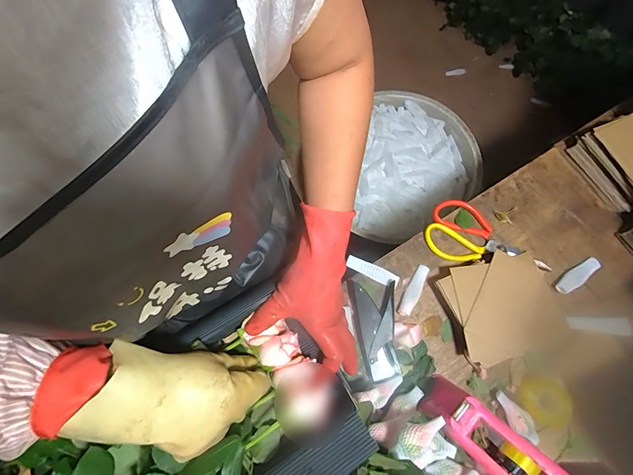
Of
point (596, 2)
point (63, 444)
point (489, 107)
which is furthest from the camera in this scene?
point (489, 107)

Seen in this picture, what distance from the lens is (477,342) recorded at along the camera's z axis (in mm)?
499

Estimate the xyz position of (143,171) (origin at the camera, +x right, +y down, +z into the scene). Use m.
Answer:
(-0.090, -0.034, 0.175)

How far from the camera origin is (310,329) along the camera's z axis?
0.383 meters

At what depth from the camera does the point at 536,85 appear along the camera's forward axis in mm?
1581

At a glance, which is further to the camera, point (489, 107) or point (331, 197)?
point (489, 107)

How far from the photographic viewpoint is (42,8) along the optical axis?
13.2 centimetres

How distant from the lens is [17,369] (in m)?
0.261

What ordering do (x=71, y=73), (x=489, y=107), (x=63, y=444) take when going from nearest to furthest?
(x=71, y=73), (x=63, y=444), (x=489, y=107)

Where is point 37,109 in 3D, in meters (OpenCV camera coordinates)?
(-0.123, -0.056, 0.149)

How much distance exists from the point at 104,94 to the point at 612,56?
1.704 meters

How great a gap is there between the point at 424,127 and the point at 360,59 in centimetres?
90.4

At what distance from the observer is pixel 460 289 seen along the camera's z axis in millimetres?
519

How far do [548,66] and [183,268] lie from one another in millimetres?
1864

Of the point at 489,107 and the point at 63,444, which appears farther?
the point at 489,107

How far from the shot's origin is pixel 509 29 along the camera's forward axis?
1.599 m

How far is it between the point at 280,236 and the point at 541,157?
51.9 centimetres

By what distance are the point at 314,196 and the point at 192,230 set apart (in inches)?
6.58

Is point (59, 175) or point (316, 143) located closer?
point (59, 175)

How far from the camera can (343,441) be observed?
34.0cm

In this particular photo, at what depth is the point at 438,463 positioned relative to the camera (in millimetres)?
480

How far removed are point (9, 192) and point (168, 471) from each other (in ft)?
1.024

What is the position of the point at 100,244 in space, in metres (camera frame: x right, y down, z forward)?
(-0.117, 0.004, 0.183)
